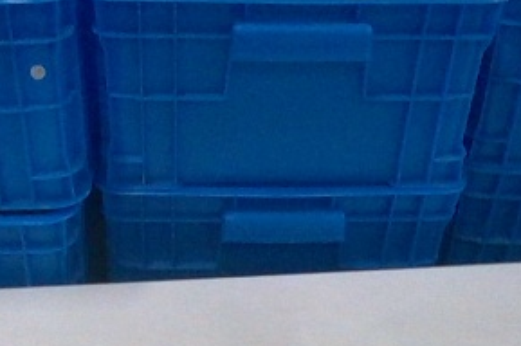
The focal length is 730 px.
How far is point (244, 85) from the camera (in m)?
0.559
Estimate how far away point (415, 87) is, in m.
0.569
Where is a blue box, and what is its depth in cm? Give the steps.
Location: (287, 83)
Edge pixels: (100, 54), (482, 54)
Size in the image = 482 - 100 = 382 px
Physical size ≈ 29.3 cm
Distance from the camera = focal length · physical size / size in the image = 730 · 29.3 / 382 = 56.0 cm
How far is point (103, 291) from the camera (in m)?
0.568
